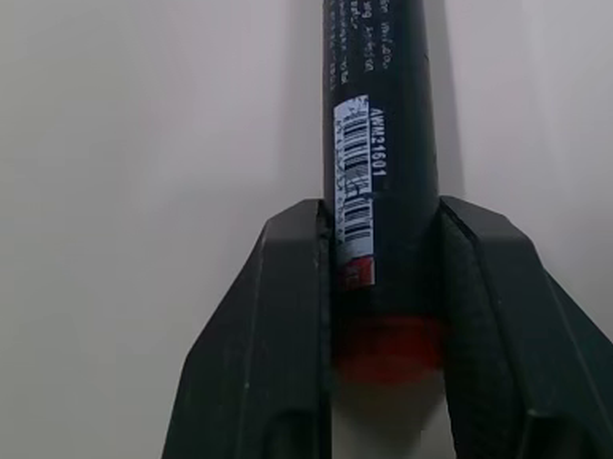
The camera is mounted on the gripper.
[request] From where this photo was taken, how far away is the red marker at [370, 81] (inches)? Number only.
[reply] 3.7
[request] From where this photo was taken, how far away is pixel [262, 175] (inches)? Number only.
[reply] 4.5
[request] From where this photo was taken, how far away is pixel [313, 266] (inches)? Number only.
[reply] 2.9
